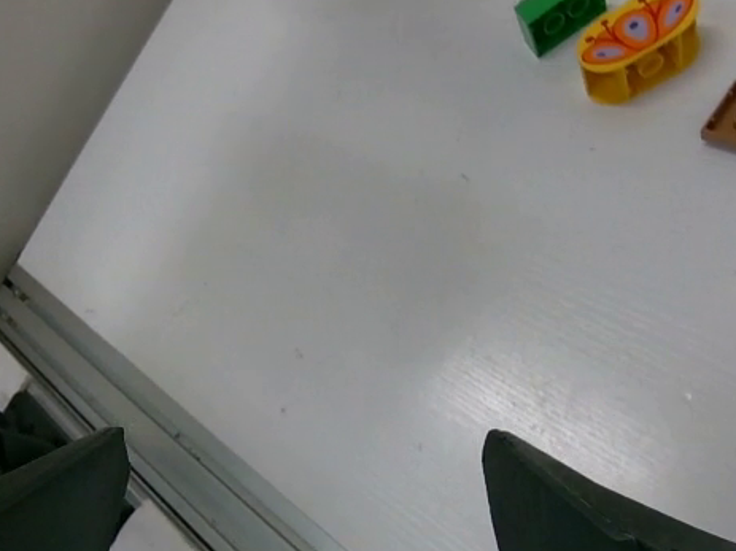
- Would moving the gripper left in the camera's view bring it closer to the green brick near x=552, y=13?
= no
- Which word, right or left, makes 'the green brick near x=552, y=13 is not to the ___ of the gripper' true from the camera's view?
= left
